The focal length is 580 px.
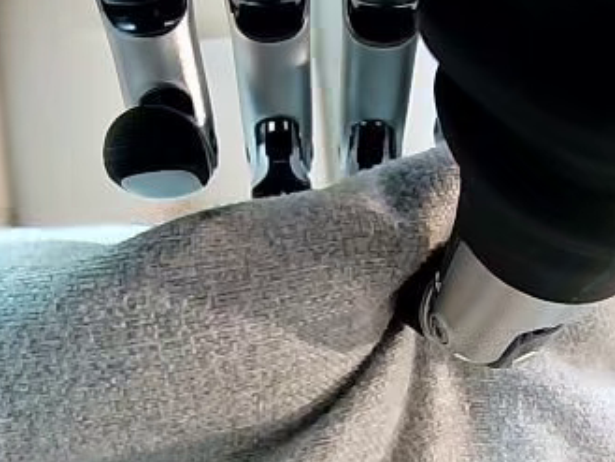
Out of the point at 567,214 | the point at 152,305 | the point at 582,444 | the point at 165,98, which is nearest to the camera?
the point at 567,214

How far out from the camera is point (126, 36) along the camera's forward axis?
142 mm

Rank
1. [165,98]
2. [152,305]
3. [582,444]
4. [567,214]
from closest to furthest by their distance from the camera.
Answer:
[567,214]
[152,305]
[582,444]
[165,98]

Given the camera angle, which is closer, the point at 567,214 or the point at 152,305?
the point at 567,214

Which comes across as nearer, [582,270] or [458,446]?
[582,270]

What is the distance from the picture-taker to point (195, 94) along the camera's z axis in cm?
15.3

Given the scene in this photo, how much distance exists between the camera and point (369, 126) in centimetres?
16.1

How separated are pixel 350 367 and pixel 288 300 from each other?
0.016 meters

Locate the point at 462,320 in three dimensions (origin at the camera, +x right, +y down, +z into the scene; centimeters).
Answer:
(2.3, 1.3, 8.5)

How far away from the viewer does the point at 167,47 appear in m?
0.143

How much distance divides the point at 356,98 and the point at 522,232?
9.8 cm

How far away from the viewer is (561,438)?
4.29 inches

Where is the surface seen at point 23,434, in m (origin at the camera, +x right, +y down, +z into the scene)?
(-0.042, 0.030, 0.086)

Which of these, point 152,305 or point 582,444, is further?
point 582,444

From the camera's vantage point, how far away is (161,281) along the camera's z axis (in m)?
0.082

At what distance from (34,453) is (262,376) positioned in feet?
0.116

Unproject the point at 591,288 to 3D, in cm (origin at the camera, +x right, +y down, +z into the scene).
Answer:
(3.4, 0.7, 6.8)

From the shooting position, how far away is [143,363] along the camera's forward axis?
0.081 metres

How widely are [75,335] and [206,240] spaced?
23 mm

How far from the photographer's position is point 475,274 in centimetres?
7.6

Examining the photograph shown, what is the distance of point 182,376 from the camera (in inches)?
3.22

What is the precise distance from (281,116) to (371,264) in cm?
8.0

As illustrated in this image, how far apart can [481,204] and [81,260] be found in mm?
55
